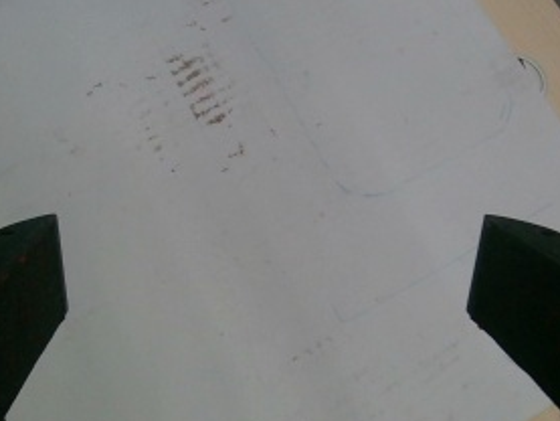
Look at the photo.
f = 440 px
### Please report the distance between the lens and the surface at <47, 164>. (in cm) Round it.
33

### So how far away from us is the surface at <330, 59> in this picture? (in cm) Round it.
39

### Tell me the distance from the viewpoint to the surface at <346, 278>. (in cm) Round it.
35

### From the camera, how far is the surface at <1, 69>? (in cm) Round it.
34

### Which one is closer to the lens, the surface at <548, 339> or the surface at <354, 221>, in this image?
surface at <548, 339>

